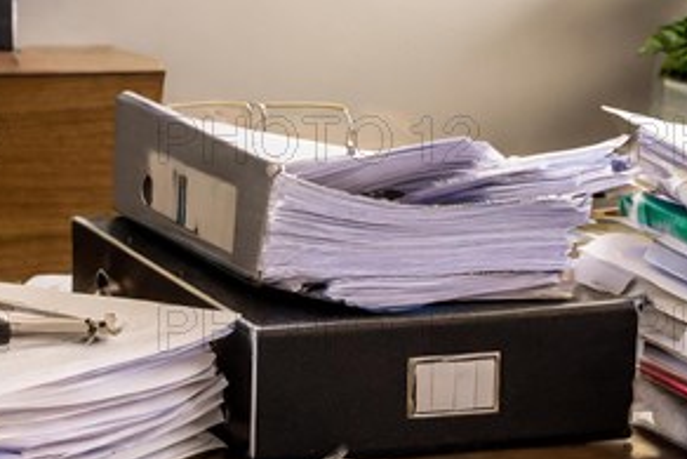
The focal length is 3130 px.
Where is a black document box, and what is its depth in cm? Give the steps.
Position in the image: (384, 358)
Opposite edges: (74, 283), (629, 401)
Span in the image = √((629 - 74)² + (401 - 283)²) = 567 px
Actual span ≈ 41.5 cm
Distance from the camera = focal length × actual span / span in the image = 3130 × 41.5 / 567 = 229.1 cm
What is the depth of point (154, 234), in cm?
254.3
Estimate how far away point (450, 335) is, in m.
2.277
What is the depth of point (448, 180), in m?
2.329
